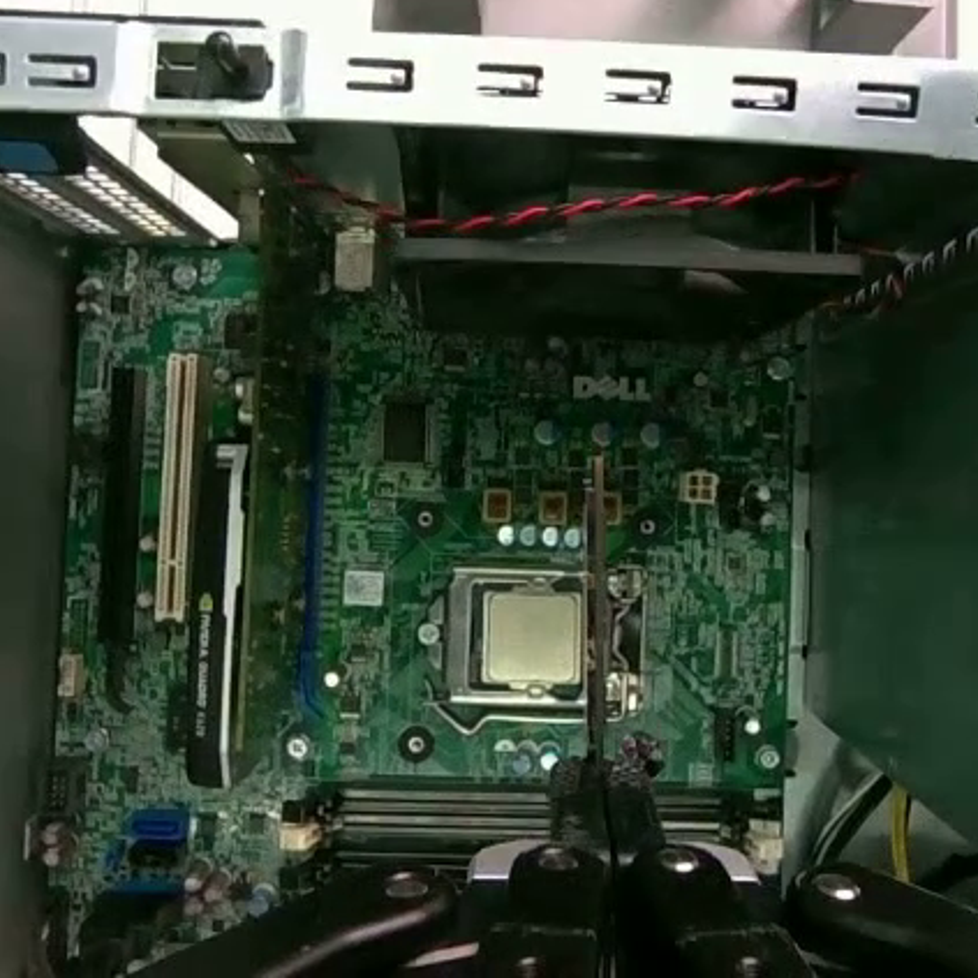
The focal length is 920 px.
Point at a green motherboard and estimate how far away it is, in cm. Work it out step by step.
Location: (327, 493)
Endpoints: (68, 589), (787, 610)
Span in the image = √((787 − 68)² + (610 − 589)²) = 719 px
Actual span ≈ 24.3 cm
Depth = focal length × actual span ÷ span in the image = 920 × 24.3 ÷ 719 = 31.1 cm
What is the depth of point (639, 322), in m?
0.243
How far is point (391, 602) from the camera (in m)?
0.309
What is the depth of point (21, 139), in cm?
17.8
